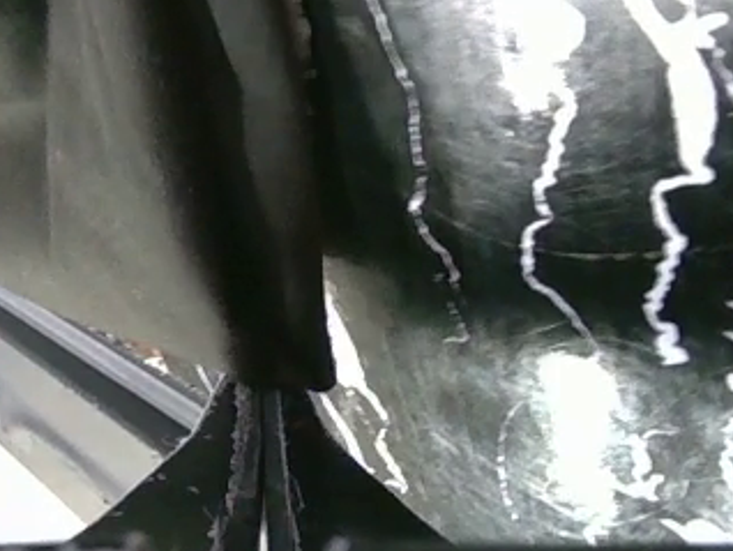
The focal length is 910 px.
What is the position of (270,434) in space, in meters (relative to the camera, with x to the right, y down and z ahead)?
(-0.012, 0.020, 0.111)

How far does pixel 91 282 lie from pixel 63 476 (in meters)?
0.287

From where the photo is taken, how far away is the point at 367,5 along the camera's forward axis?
10.7 centimetres

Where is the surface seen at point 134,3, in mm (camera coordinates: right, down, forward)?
(-29, -34, 110)

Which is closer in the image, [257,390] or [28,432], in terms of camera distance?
[257,390]

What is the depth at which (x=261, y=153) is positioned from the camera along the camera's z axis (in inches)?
4.68

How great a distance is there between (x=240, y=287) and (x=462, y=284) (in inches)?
1.18

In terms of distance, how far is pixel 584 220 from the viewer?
10.2cm

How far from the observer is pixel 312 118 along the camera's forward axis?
12.6cm

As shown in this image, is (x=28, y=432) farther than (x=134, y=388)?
Yes

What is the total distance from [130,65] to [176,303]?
0.035m

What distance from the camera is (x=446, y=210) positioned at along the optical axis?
0.117 metres

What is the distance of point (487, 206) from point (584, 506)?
49 millimetres

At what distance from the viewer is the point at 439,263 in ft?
0.408

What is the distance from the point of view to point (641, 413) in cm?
11.3

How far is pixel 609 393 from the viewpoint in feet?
0.377

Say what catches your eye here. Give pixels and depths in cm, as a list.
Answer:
- dark cloth [61,47]: 13.1 cm

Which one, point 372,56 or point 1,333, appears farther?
point 1,333
